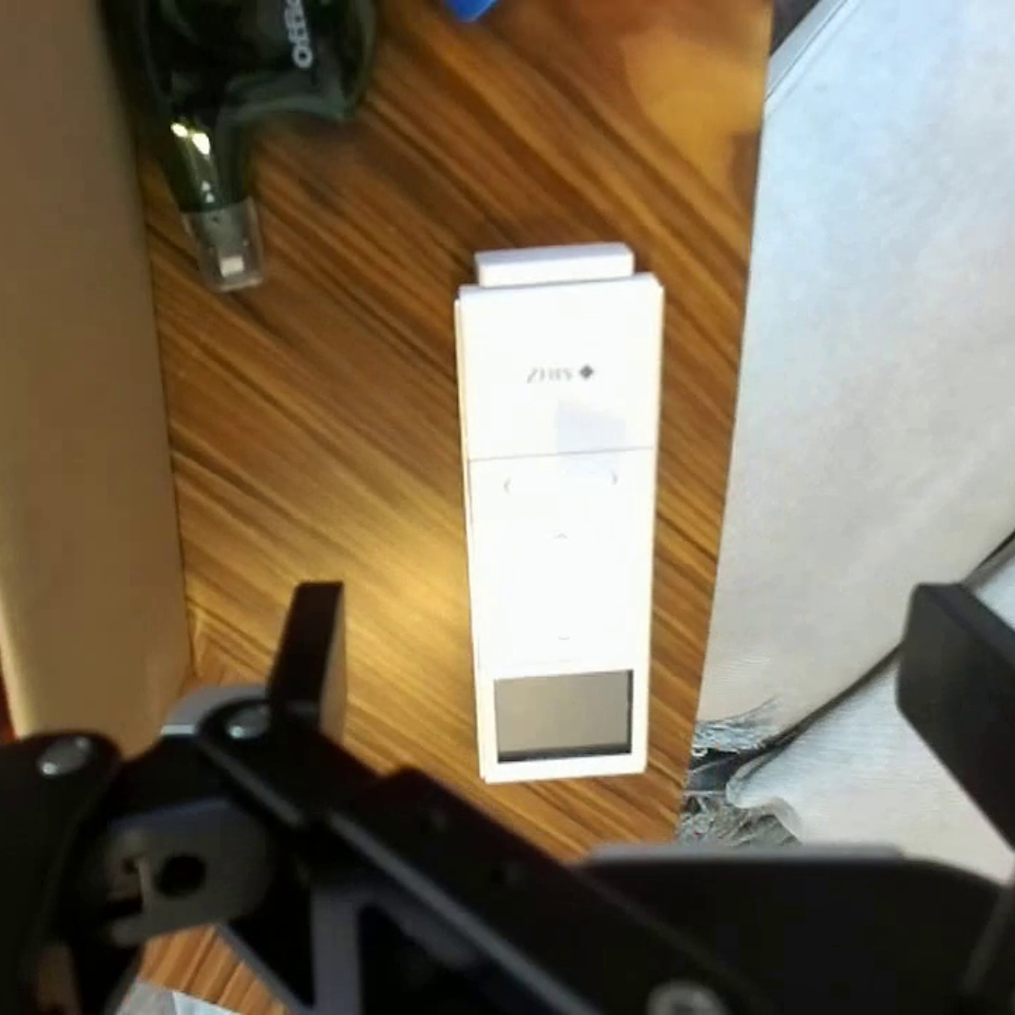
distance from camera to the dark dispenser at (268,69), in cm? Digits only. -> 19.2
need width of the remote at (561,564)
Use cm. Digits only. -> 4.3
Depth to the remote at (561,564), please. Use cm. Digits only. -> 23.8
